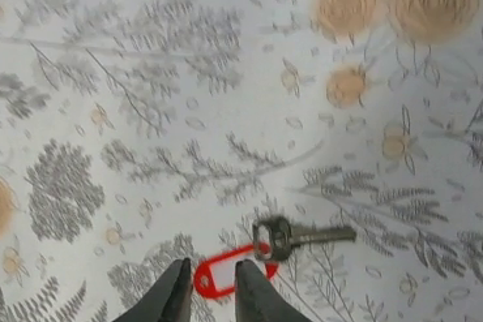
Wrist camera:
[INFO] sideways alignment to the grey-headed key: right by 3.0 centimeters
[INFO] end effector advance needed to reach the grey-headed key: 8.0 centimeters
